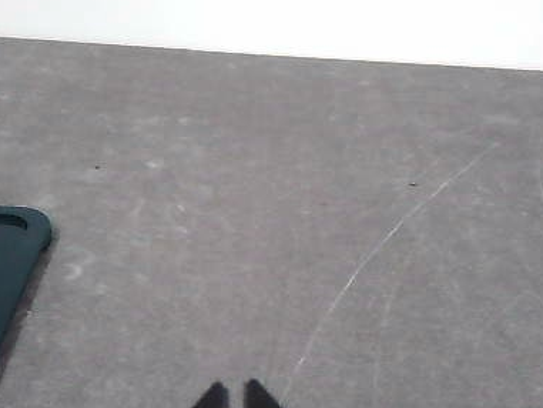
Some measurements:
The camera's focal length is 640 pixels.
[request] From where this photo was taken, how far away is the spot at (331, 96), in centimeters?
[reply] approximately 61.6 centimeters
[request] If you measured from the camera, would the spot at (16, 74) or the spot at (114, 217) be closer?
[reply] the spot at (114, 217)
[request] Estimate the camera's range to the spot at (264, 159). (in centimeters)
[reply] approximately 48.4 centimeters
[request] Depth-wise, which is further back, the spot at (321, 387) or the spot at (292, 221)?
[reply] the spot at (292, 221)
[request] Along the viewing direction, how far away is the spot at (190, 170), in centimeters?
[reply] approximately 45.6 centimeters
